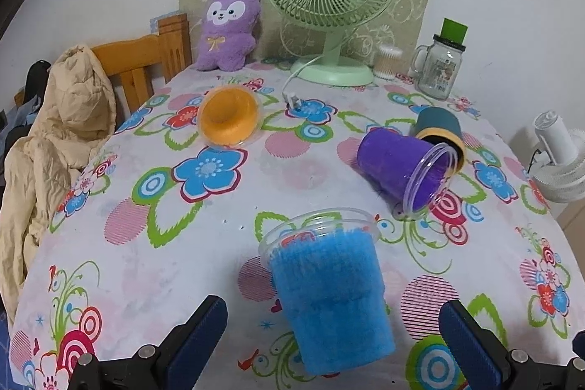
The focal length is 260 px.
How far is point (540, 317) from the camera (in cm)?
18.2
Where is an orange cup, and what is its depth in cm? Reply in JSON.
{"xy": [229, 113], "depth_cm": 28.3}
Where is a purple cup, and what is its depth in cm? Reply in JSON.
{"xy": [403, 171], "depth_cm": 20.0}
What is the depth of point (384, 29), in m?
0.46
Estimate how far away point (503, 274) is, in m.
0.21
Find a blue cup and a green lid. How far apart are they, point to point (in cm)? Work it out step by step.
Blue cup: pixel (332, 296), depth ≈ 12.0 cm
Green lid: pixel (454, 31), depth ≈ 35.4 cm
Gap in the image plane ≈ 48.6 cm
Depth gap = 35.4 - 12.0 = 23.4 cm
Total distance = √(gap in the image plane² + depth gap²) = √(48.6² + 23.4²) = 53.9 cm
